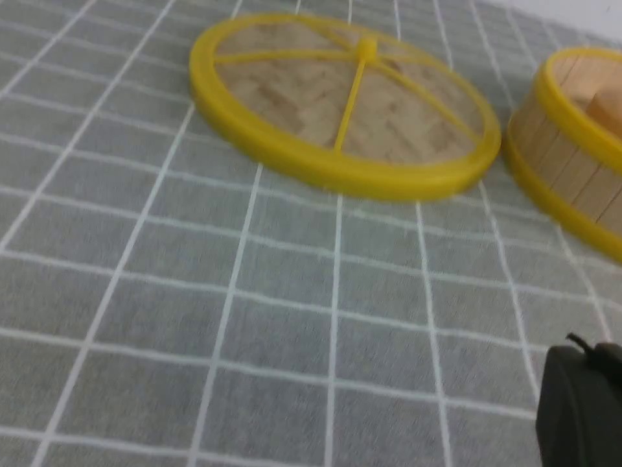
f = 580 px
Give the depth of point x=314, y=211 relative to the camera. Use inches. approximately 13.0 in
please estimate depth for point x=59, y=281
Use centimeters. approximately 25.6 cm
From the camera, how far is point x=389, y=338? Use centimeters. approximately 27.3 cm
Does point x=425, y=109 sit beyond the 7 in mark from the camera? yes
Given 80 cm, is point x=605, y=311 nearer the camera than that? yes
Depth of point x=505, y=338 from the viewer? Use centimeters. approximately 28.9 cm
